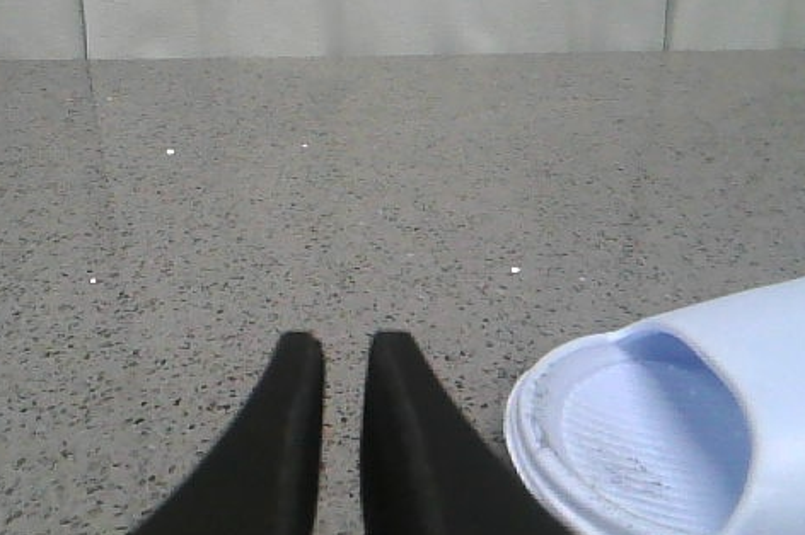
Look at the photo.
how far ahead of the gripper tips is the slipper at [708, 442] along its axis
8.1 cm
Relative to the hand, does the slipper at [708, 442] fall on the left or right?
Right
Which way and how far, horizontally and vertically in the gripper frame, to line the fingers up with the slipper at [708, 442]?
Right by 9.5 cm, down by 7.5 cm
